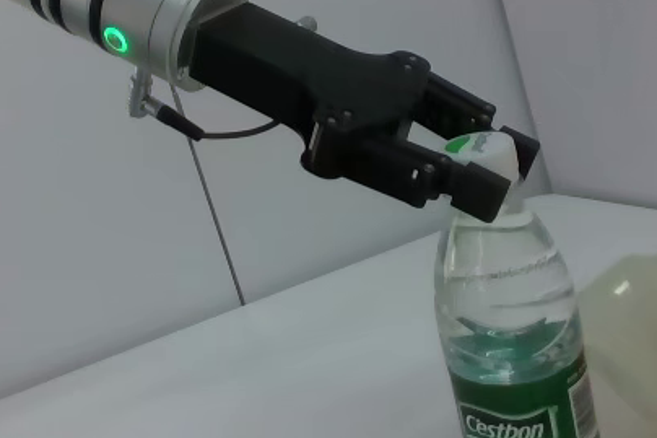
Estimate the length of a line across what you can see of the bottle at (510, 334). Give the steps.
Actual span: about 5.9 cm
Endpoints: (443, 348), (580, 321)
Apparent span = sqrt((580 - 443)^2 + (348 - 321)^2) = 140 px
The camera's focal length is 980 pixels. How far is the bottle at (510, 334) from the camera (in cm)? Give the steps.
Distance from the camera = focal length * actual span / apparent span = 980 * 5.9 / 140 = 41.3 cm
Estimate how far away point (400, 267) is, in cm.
89.7
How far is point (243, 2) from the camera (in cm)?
44.6
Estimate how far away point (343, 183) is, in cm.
94.8
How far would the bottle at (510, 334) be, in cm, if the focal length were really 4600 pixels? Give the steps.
Distance from the camera = focal length * actual span / apparent span = 4600 * 5.9 / 140 = 193.9 cm
